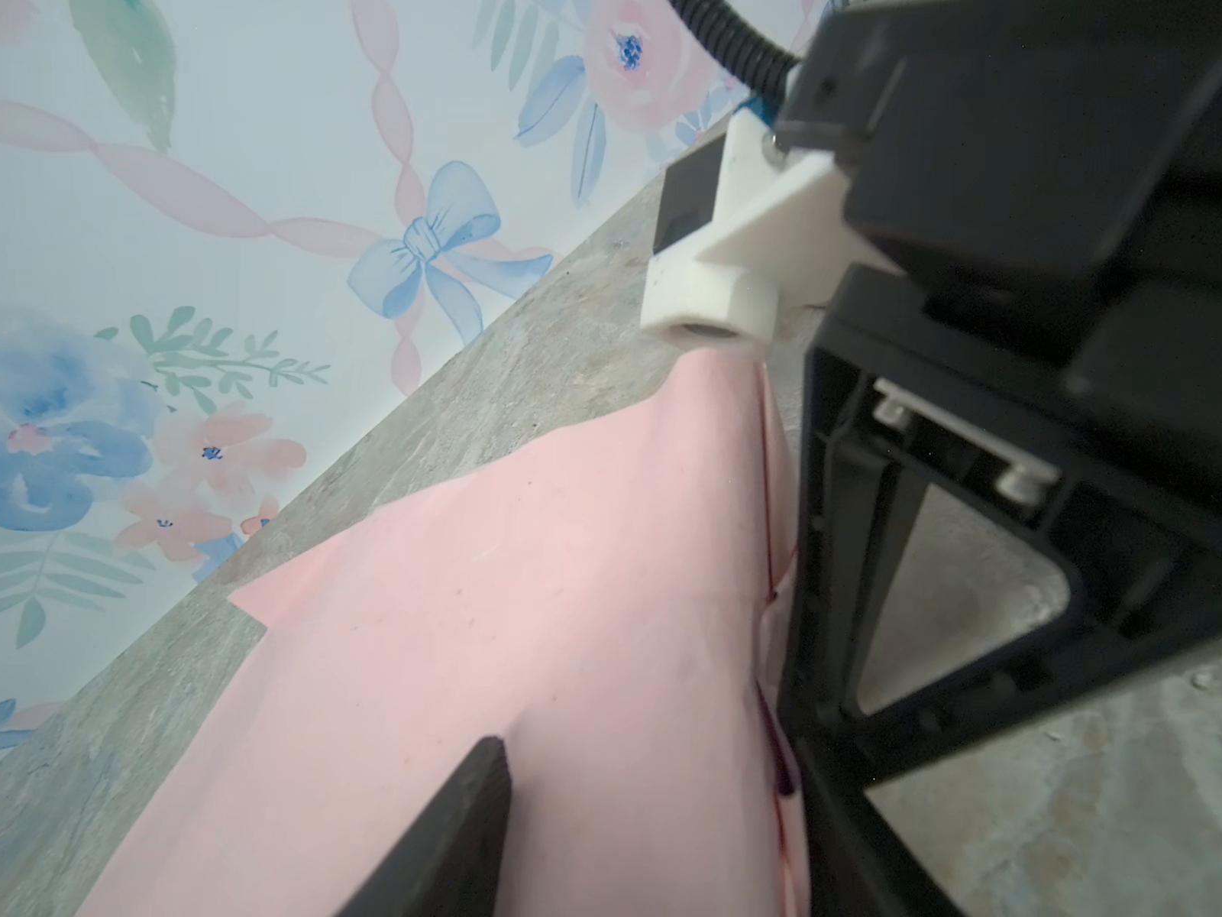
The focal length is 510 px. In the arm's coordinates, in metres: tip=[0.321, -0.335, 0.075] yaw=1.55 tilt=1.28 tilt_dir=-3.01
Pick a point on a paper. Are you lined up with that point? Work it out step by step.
Paper: pixel (528, 594)
Spot straight below the gripper: (658, 756)
Error right in the image ≈ -0.027 m
Error up in the image ≈ 0.032 m
Image right, in the arm's axes = (cos(yaw), sin(yaw)) = (cos(1.55), sin(1.55)) = (0.021, 1.000)
Image up, in the arm's axes = (-sin(yaw), cos(yaw)) = (-1.000, 0.021)
Move = error right · image right + error up · image up = -0.027 · (0.021, 1.000) + 0.032 · (-1.000, 0.021) = (-0.033, -0.026) m
Target = tip + move = (0.321, -0.335) + (-0.033, -0.026) = (0.288, -0.361) m
Length of the move = √((-0.033)² + (-0.026)²) = 0.042 m
Lined up (within 0.02 m)? 0.042 ≥ 0.02, so no
